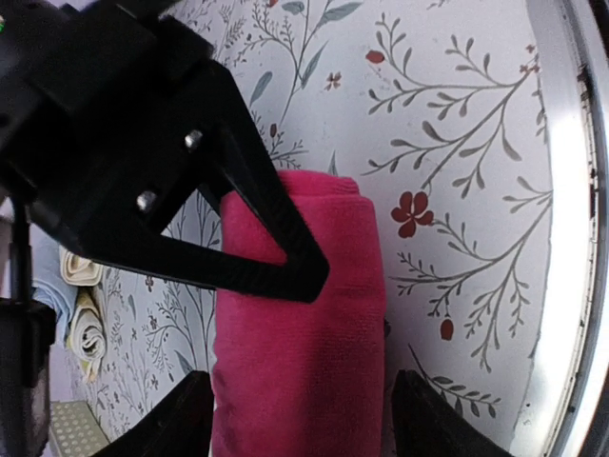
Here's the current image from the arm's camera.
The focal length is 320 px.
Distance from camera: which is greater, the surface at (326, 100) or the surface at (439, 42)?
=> surface at (326, 100)
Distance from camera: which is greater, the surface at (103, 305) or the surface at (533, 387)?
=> surface at (103, 305)
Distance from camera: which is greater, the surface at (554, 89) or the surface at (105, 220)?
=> surface at (554, 89)
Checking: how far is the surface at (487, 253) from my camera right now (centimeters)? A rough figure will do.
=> 11
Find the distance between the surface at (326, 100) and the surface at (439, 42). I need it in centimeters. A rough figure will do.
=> 6
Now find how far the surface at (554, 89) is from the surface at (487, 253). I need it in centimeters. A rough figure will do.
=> 7
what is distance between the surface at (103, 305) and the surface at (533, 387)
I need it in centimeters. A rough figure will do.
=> 42
